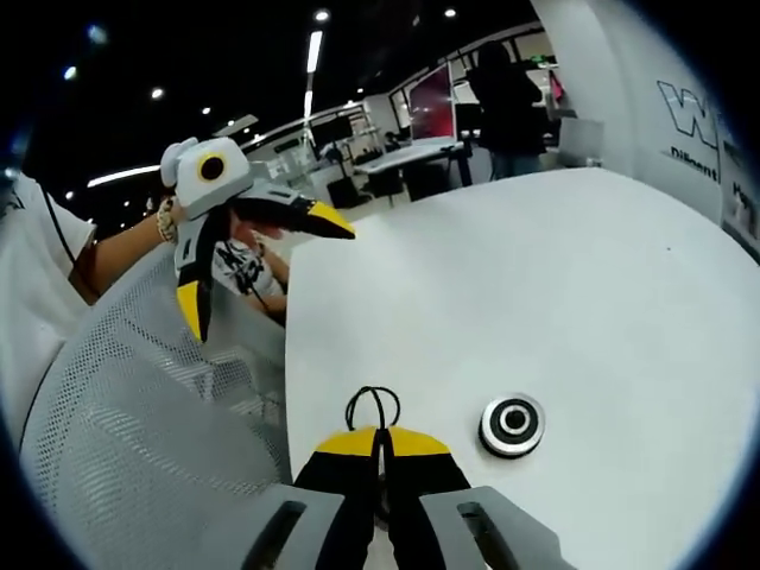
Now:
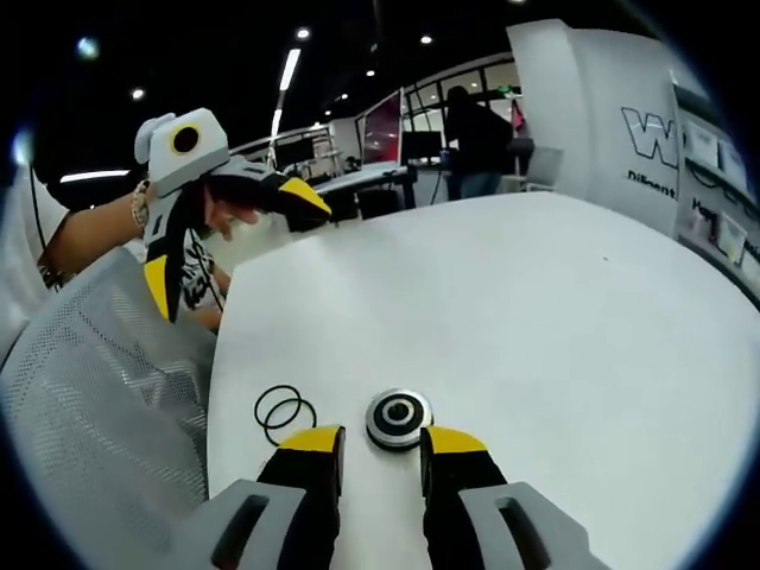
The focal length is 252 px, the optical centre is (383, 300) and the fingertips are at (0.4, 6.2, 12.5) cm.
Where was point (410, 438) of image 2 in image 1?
[526, 447]
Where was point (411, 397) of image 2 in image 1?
[525, 402]
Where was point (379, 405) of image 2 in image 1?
[494, 412]
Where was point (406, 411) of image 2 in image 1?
[523, 419]
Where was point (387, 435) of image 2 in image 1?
[503, 443]
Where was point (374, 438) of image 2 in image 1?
[488, 445]
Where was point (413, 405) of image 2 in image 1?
[529, 412]
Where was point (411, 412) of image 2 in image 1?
[527, 419]
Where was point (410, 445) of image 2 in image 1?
[522, 453]
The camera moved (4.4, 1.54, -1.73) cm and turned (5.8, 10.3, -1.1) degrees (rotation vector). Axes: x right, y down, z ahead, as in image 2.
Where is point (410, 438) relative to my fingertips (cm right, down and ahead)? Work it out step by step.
Match in image 1: (526, 447)
Lens distortion: too large to triangulate
Depth by eye ~ 12.8 cm
Right of the camera ~ 1.5 cm
Down from the camera ~ 7.9 cm
From the fingertips = (right, down, depth) - fingertips = (1.5, 7.9, 12.8) - (0.4, 6.2, 12.5) = (1.1, 1.7, 0.3) cm
If I closed now, would that point be between the fingertips? maybe
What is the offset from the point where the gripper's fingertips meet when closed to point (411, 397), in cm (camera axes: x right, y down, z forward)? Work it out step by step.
Match in image 1: (525, 402)
Lens distortion: too large to triangulate
Depth by eye ~ 15.1 cm
Right of the camera ~ 1.8 cm
Down from the camera ~ 6.1 cm
From the fingertips = (right, down, depth) - fingertips = (1.8, 6.1, 15.1) - (0.4, 6.2, 12.5) = (1.4, -0.1, 2.6) cm
If I closed now, would that point be between the fingertips? no
